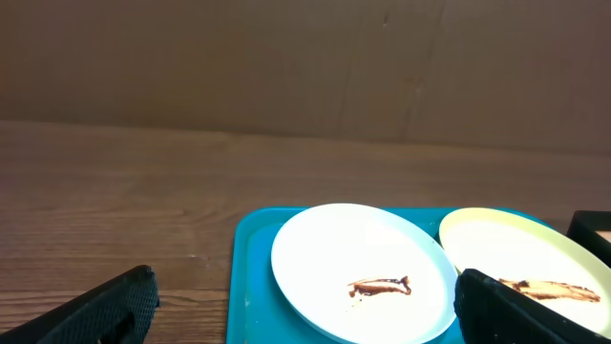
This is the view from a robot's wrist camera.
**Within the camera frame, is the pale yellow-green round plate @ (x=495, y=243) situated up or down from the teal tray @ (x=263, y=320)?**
up

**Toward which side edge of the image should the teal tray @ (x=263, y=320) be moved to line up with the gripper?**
right

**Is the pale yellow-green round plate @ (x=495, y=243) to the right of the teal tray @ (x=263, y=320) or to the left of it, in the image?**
right

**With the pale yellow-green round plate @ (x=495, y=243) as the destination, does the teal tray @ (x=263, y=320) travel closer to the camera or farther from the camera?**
farther

